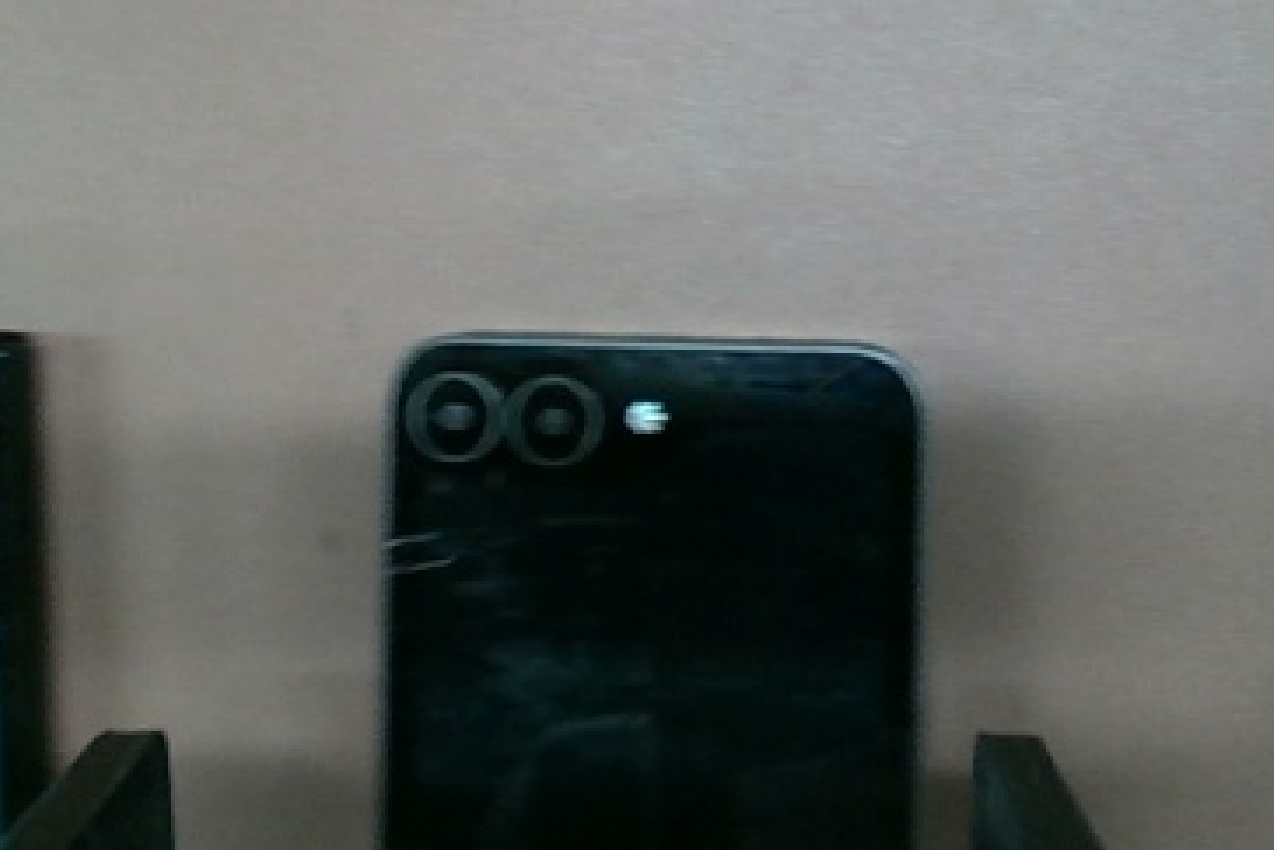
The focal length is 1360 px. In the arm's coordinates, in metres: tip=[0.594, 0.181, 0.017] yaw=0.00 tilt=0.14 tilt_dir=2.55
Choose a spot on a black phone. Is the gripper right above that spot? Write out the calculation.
Black phone: at (652, 662)
Where the gripper would land: (592, 725)
Gap right in the image ≈ 0.008 m
Gap up in the image ≈ 0.009 m
Image right, in the arm's axes = (cos(yaw), sin(yaw)) = (cos(0.00), sin(0.00)) = (1.000, 0.000)
Image up, in the arm's axes = (-sin(yaw), cos(yaw)) = (0.000, 1.000)
Move = gap right × image right + gap up × image up = 0.008 × (1.000, 0.000) + 0.009 × (0.000, 1.000) = (0.008, 0.009) m
Target = tip + move = (0.594, 0.181) + (0.008, 0.009) = (0.602, 0.190) m
Length of the move = √(0.008² + 0.009²) = 0.012 m
Lined up (within 0.02 m)? 0.012 < 0.02, so yes
